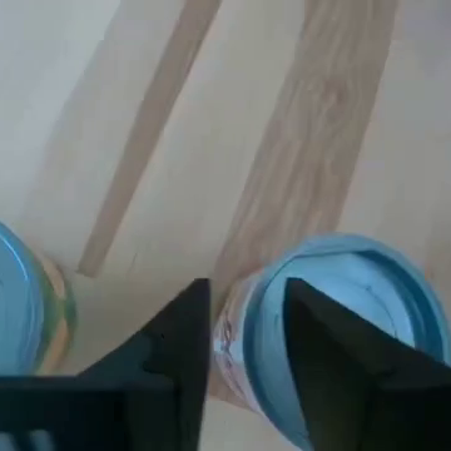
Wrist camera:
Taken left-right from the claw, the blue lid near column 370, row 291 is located 0.035 m to the right.
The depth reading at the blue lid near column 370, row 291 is 0.114 m.
